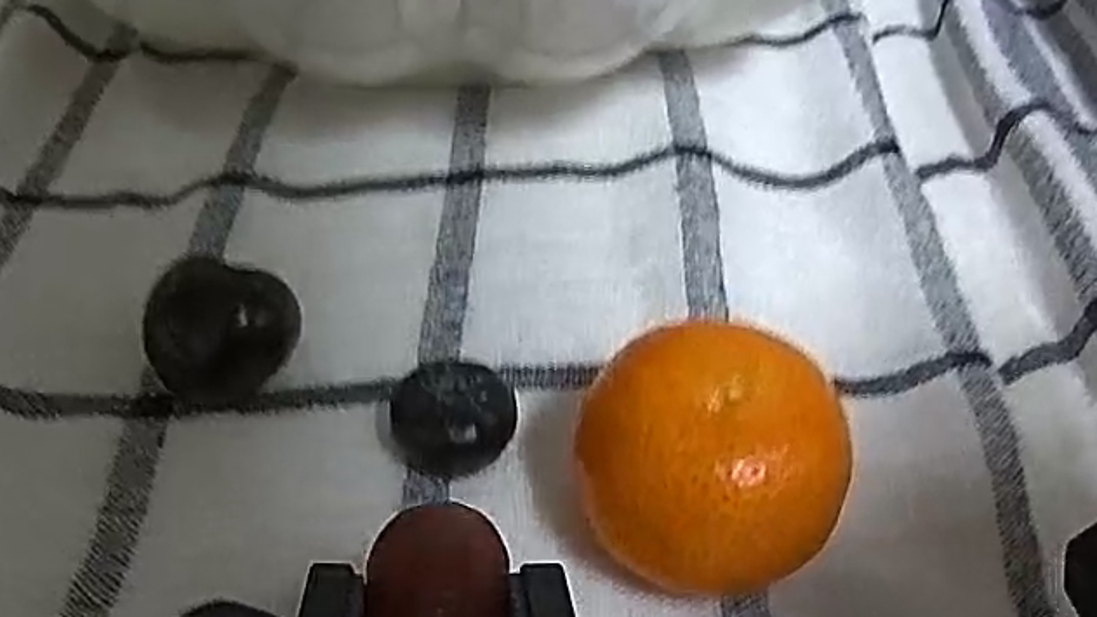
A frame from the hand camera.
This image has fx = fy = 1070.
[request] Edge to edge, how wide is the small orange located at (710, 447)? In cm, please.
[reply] roughly 4.4 cm
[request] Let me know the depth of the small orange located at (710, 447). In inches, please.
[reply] It's roughly 6.0 in from the lens.
